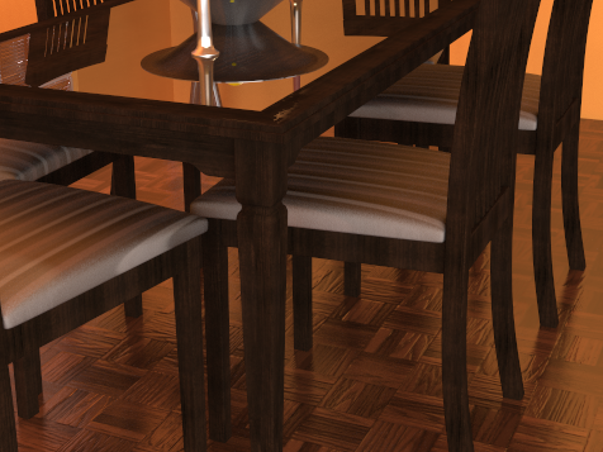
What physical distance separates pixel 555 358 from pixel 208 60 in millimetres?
830

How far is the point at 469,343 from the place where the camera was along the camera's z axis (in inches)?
81.4

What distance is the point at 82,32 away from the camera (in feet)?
6.19

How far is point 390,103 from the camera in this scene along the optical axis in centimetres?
209

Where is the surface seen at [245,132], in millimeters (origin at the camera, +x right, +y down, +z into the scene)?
(-69, -114, 1358)

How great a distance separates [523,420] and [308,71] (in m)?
0.67

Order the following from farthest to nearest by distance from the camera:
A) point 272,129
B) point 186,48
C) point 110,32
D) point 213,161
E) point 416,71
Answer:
point 416,71
point 110,32
point 186,48
point 213,161
point 272,129

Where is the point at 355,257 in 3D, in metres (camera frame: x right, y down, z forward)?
(0.08, 0.04, 1.58)

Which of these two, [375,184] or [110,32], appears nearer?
[375,184]

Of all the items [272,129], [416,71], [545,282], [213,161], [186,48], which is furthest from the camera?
[416,71]

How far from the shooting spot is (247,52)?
1723mm

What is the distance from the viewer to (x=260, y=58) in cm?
168

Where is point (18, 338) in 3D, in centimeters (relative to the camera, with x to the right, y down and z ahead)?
(-33, 13, 132)

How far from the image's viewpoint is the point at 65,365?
200cm

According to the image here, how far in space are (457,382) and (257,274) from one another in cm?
34

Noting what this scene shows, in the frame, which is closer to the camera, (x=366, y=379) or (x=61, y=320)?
(x=61, y=320)

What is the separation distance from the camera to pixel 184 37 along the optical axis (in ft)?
6.03

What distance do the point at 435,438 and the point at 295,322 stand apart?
0.37 metres

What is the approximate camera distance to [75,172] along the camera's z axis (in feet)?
6.28

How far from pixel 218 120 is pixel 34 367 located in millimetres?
654

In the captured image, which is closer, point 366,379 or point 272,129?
point 272,129

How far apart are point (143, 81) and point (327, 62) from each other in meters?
0.28

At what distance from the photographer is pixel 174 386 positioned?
1.92 metres
